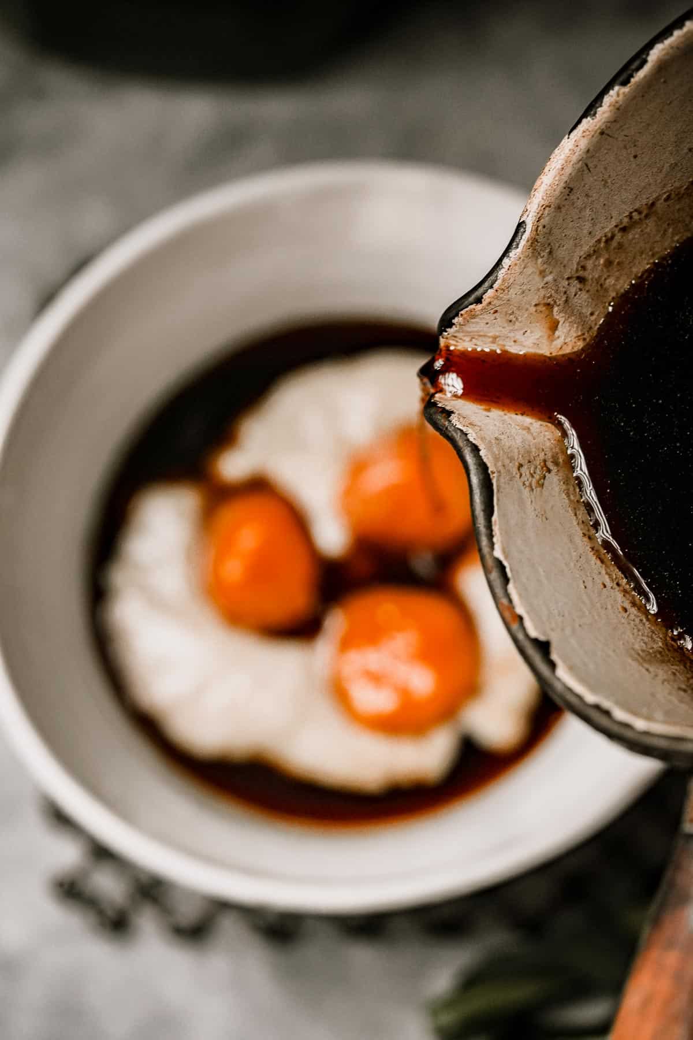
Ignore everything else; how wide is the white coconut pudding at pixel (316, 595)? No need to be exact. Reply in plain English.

Best guess: 10 cm.

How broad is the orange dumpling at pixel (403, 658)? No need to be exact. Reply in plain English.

About 3 cm across.

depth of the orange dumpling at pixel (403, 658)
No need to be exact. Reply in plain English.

Roughly 33 cm.

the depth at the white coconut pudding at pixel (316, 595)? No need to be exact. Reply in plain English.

Its depth is about 35 cm.

